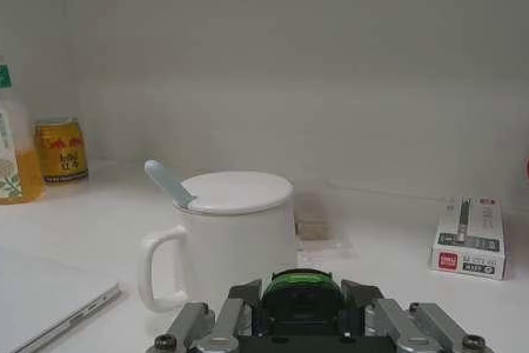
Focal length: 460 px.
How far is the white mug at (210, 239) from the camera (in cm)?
30.6
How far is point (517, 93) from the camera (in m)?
0.49
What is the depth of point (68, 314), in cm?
32.7
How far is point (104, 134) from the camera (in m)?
0.80
